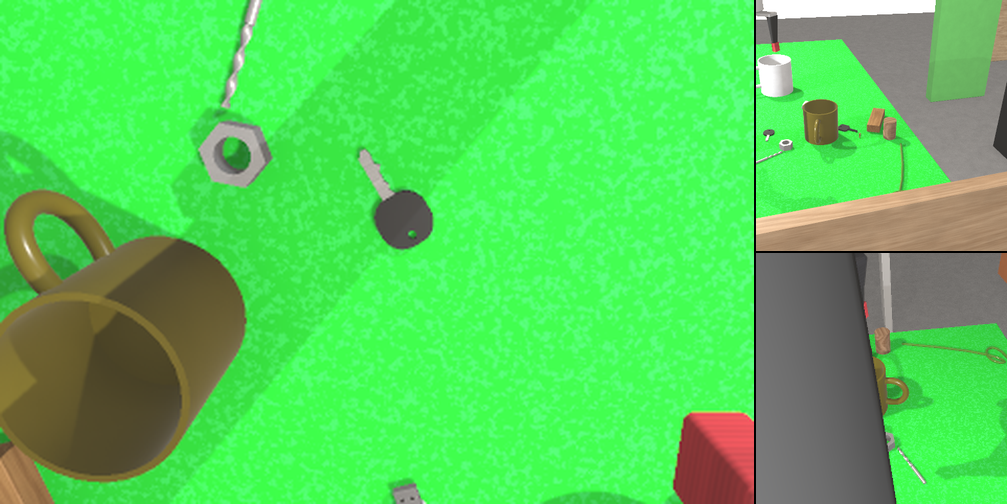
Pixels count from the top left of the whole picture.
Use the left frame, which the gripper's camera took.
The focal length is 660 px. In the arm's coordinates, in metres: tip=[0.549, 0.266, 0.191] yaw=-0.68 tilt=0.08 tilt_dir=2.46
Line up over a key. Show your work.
Key: at (397, 211)
Going straight down, the gripper lands at: (390, 180)
Error right in the image ~ 0.004 m
Error up in the image ~ -0.014 m
Image right, in the arm's axes = (cos(yaw), sin(yaw)) = (cos(-0.68), sin(-0.68)) = (0.778, -0.629)
Image up, in the arm's axes = (-sin(yaw), cos(yaw)) = (0.629, 0.778)
Move = error right * image right + error up * image up = 0.004 * (0.778, -0.629) + (-0.014) * (0.629, 0.778) = (-0.006, -0.013) m
Goal = tip + move = (0.549, 0.266) + (-0.006, -0.013) = (0.543, 0.253) m
Distance to move = sqrt((-0.006)**2 + (-0.013)**2) = 0.014 m
Lined up before moving (within 0.02 m)? 0.014 < 0.02, so yes
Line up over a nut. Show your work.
Nut: at (219, 161)
Going straight down, the gripper lands at: (390, 180)
Error right in the image ~ -0.075 m
Error up in the image ~ 0.007 m
Image right, in the arm's axes = (cos(yaw), sin(yaw)) = (cos(-0.68), sin(-0.68)) = (0.778, -0.629)
Image up, in the arm's axes = (-sin(yaw), cos(yaw)) = (0.629, 0.778)
Move = error right * image right + error up * image up = -0.075 * (0.778, -0.629) + 0.007 * (0.629, 0.778) = (-0.054, 0.053) m
Goal = tip + move = (0.549, 0.266) + (-0.054, 0.053) = (0.495, 0.319) m
Distance to move = sqrt((-0.054)**2 + 0.053**2) = 0.076 m
Lined up before moving (within 0.02 m)? 0.076 >= 0.02, so no
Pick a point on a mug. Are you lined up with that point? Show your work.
Mug: at (98, 359)
Going straight down, the gripper lands at: (390, 180)
Error right in the image ~ -0.138 m
Error up in the image ~ -0.090 m
Image right, in the arm's axes = (cos(yaw), sin(yaw)) = (cos(-0.68), sin(-0.68)) = (0.778, -0.629)
Image up, in the arm's axes = (-sin(yaw), cos(yaw)) = (0.629, 0.778)
Move = error right * image right + error up * image up = -0.138 * (0.778, -0.629) + (-0.090) * (0.629, 0.778) = (-0.164, 0.017) m
Goal = tip + move = (0.549, 0.266) + (-0.164, 0.017) = (0.385, 0.283) m
Distance to move = sqrt((-0.164)**2 + 0.017**2) = 0.165 m
Lined up (within 0.02 m)? 0.165 >= 0.02, so no
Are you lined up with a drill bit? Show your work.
Drill bit: at (249, 23)
Going straight down, the gripper lands at: (390, 180)
Error right in the image ~ -0.061 m
Error up in the image ~ 0.065 m
Image right, in the arm's axes = (cos(yaw), sin(yaw)) = (cos(-0.68), sin(-0.68)) = (0.778, -0.629)
Image up, in the arm's axes = (-sin(yaw), cos(yaw)) = (0.629, 0.778)
Move = error right * image right + error up * image up = -0.061 * (0.778, -0.629) + 0.065 * (0.629, 0.778) = (-0.007, 0.089) m
Goal = tip + move = (0.549, 0.266) + (-0.007, 0.089) = (0.542, 0.355) m
Distance to move = sqrt((-0.007)**2 + 0.089**2) = 0.089 m
Lined up (within 0.02 m)? 0.089 >= 0.02, so no
